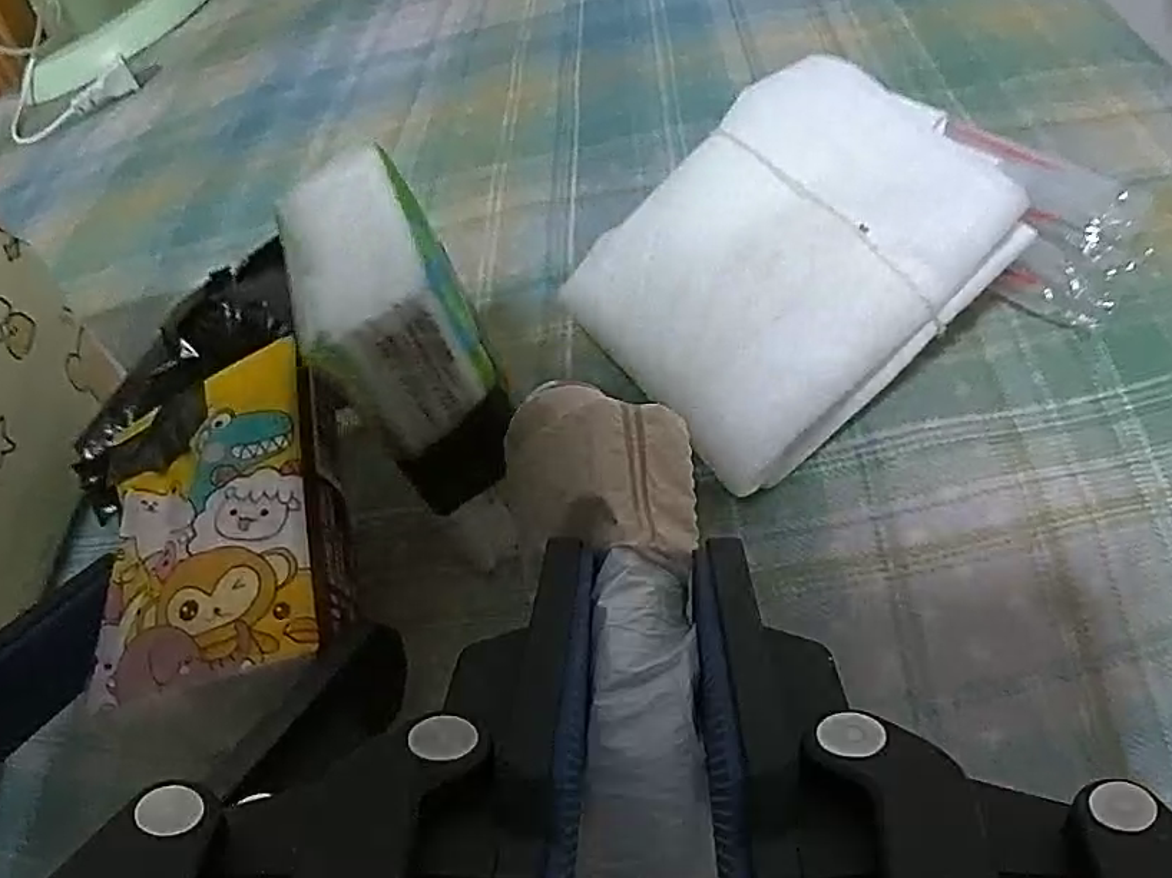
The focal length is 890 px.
**Question:** If a robot sorting these two by position mixed up its rule and ordered them right-to-left instead of left-to-right, which comes first, the sponge pack at column 394, row 291 or the tissue pack at column 214, row 547?
**Answer:** the sponge pack

**Question:** After turning the image 90 degrees clockwise, is the tissue pack at column 214, row 547 above or below the sponge pack at column 394, row 291?
**Answer:** above

**Question:** If you scatter-plot the objects' pixel coordinates on matplotlib's default y-up axes without inverting them, which of the sponge pack at column 394, row 291 or the tissue pack at column 214, row 547 is plotted lower?
**Answer:** the sponge pack

**Question:** After mirroring the image top-to-bottom, which would appear higher, the sponge pack at column 394, row 291 or the tissue pack at column 214, row 547?
**Answer:** the tissue pack

